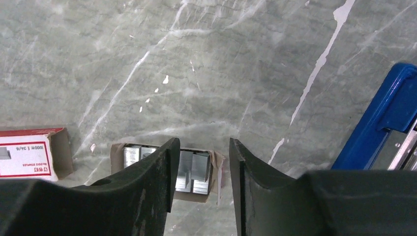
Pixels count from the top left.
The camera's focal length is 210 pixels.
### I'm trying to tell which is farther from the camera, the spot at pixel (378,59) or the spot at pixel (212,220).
The spot at pixel (212,220), it's more distant.

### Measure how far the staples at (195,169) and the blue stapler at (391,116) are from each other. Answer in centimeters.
Somewhere around 14.5cm.

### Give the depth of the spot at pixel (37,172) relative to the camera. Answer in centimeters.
It's about 16.0cm away.

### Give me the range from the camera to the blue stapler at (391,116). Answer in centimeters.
The depth is 14.7cm.

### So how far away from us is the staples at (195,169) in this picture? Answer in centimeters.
Somewhere near 16.5cm.

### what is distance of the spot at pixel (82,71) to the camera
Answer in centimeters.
Roughly 16.2cm from the viewpoint.

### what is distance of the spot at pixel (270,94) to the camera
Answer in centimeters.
Somewhere near 16.2cm.

